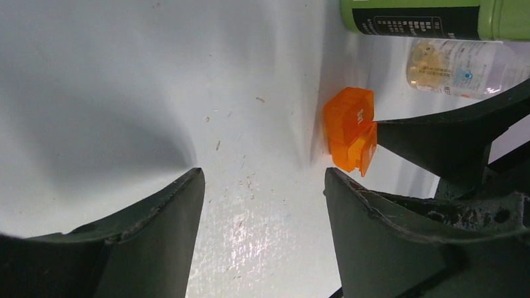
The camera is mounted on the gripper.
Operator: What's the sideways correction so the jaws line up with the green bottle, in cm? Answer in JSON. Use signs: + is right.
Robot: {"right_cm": 10.6}
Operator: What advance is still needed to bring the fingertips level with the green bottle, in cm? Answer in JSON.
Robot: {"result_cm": 5.3}
